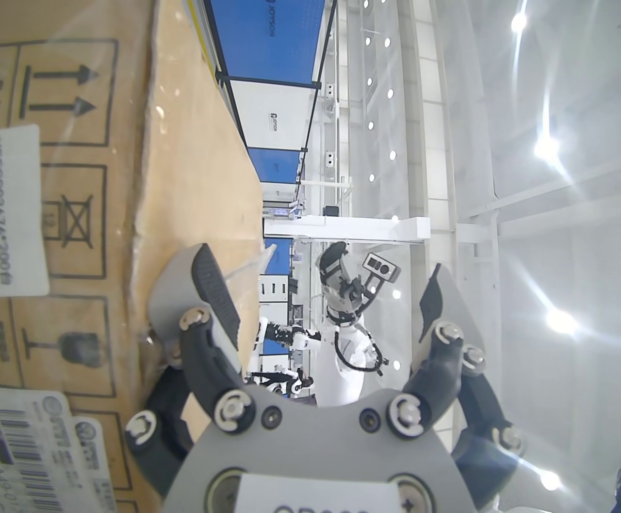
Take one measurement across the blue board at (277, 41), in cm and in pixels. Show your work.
Physical size ~ 92.0 cm
Edges: (220, 41), (317, 41)
Size in the image = 317 - 220 = 97 px
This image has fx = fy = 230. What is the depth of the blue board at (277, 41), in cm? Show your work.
Depth = focal length * physical size / size in the image = 230 * 92.0 / 97 = 218.1 cm
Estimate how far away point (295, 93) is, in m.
2.70
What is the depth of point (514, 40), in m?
3.37
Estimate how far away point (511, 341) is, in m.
4.11
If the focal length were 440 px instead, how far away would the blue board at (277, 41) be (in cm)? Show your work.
Depth = focal length * physical size / size in the image = 440 * 92.0 / 97 = 417.3 cm
